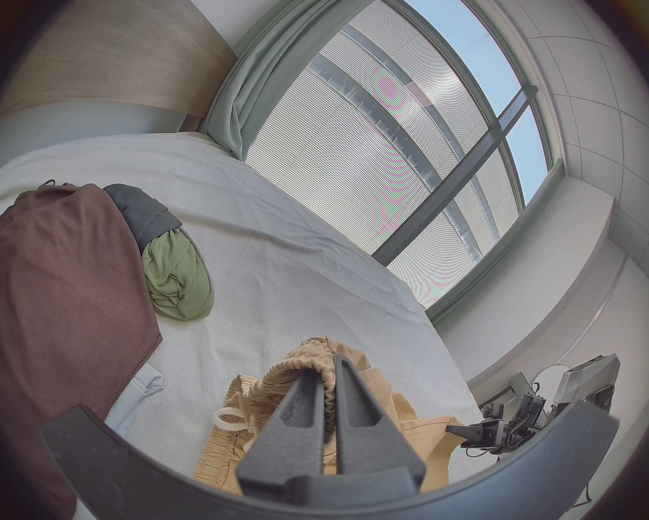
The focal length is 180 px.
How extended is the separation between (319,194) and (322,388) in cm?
124.8

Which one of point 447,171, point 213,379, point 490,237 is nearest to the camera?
point 213,379

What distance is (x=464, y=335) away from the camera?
4.946ft

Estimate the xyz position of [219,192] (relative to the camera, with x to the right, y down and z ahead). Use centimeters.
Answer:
(-32.0, -20.5, 48.8)

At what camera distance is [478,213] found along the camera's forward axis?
1.36 meters

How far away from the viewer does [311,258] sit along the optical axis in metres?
0.60

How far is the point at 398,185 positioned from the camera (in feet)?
4.14

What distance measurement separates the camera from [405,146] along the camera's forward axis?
1.09m

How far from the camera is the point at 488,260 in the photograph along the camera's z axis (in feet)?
4.90

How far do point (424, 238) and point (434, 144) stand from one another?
76.1 cm

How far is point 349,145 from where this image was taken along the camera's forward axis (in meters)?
1.05

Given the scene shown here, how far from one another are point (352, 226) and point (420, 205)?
24.03 inches

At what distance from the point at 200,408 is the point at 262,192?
0.79 metres

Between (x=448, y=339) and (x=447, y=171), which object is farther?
(x=448, y=339)

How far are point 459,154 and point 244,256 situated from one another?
1762 millimetres

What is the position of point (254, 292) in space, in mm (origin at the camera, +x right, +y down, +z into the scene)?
(-131, 60, 323)

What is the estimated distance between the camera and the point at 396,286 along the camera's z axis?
121.9 cm

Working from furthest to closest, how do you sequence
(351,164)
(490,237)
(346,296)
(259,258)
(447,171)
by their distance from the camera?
(490,237) → (447,171) → (351,164) → (346,296) → (259,258)

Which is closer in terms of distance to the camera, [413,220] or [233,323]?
[233,323]

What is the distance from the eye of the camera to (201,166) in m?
0.52

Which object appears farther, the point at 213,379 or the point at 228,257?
the point at 228,257

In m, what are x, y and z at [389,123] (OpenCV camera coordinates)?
(0.430, -0.913, 0.996)

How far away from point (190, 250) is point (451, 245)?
6.203 feet
